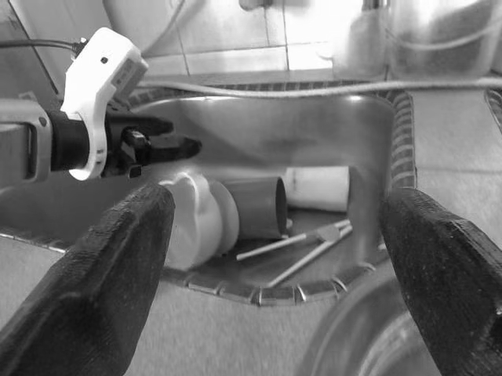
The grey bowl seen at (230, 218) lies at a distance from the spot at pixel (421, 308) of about 30.7cm.
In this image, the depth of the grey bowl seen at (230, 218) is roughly 37.8cm.
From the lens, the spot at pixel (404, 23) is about 32.4cm away.
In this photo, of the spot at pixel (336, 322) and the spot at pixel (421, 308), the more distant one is the spot at pixel (336, 322).
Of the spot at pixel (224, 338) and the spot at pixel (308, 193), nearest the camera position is the spot at pixel (224, 338).
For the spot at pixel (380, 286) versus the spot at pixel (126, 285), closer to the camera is the spot at pixel (126, 285).
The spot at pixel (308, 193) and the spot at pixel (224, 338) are 31.3cm apart.
